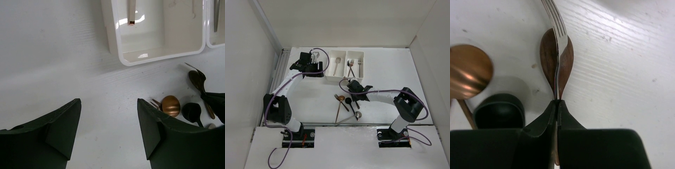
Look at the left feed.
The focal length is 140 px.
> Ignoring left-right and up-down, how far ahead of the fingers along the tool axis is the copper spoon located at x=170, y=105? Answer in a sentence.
Along where the gripper points, the separation between its tips and the copper spoon located at x=170, y=105 is 3.4 inches.
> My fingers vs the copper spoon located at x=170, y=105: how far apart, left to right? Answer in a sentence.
To be in line with the copper spoon located at x=170, y=105, the fingertips should slide 5.6 inches to the right.
